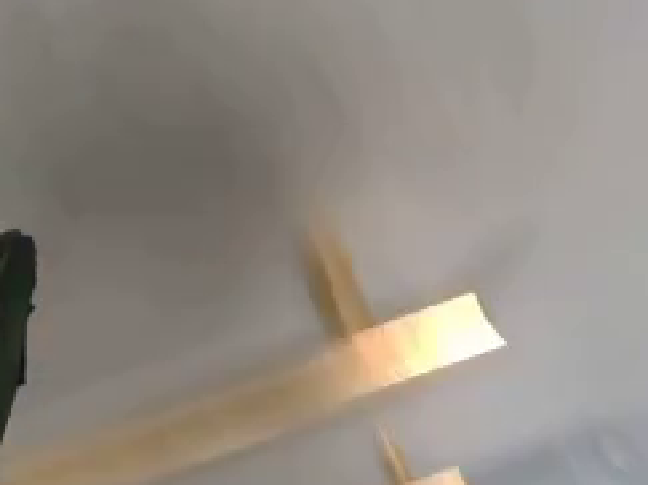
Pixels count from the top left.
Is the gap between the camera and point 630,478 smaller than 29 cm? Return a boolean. False
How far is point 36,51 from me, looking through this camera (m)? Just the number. 0.157
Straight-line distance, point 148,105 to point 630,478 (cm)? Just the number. 50.0
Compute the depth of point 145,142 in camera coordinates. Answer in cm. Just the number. 18.5
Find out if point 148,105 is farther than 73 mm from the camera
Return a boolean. True
